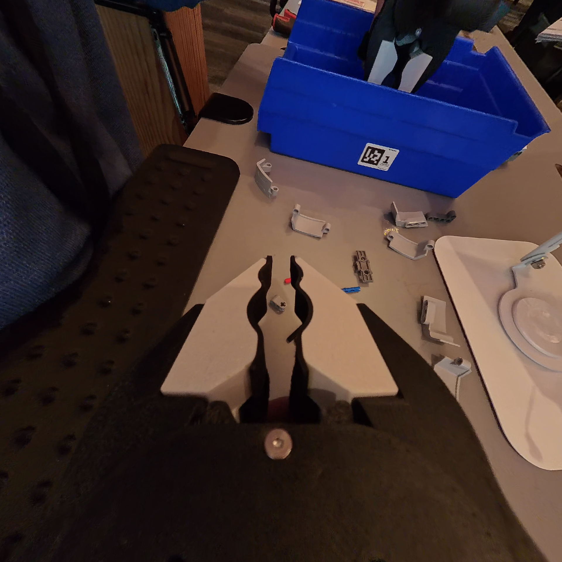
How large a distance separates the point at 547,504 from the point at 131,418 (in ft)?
0.964

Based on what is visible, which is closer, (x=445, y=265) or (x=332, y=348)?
(x=332, y=348)

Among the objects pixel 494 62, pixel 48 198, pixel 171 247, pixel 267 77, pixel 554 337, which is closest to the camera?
pixel 48 198

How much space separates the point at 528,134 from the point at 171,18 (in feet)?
1.871

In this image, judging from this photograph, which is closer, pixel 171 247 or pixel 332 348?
pixel 332 348

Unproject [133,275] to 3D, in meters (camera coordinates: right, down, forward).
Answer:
(-0.119, -0.004, 0.190)

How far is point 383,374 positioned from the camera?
6.8cm

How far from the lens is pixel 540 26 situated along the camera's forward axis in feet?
5.345

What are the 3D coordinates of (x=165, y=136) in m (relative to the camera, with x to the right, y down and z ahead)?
(-0.281, -0.351, 0.573)

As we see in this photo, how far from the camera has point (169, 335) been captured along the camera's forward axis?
80 millimetres

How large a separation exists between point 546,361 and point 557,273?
0.430ft

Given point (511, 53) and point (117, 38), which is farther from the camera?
point (511, 53)

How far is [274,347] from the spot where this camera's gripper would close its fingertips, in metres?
0.086

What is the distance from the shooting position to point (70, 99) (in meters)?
0.163

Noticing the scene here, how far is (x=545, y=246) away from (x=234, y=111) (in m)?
0.408

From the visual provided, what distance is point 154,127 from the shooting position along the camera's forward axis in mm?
558

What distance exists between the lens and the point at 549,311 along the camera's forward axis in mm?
244

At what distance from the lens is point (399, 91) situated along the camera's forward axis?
0.739 ft

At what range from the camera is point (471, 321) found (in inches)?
9.31

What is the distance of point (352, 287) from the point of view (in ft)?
0.768

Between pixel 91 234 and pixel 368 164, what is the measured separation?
1.026ft

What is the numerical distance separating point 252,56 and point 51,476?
2.003 ft

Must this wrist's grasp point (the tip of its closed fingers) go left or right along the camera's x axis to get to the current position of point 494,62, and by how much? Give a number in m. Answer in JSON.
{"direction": "right", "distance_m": 0.289}

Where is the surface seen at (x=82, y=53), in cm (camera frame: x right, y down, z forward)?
(-14.1, -16.2, 16.7)

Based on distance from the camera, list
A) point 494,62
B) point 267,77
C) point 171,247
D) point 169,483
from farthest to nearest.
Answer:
point 267,77 > point 494,62 > point 171,247 > point 169,483

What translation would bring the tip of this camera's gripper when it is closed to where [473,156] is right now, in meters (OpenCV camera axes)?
(0.218, -0.126, 0.114)

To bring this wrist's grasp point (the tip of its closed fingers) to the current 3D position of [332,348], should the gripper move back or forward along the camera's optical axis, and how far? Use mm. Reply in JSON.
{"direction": "back", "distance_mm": 77}
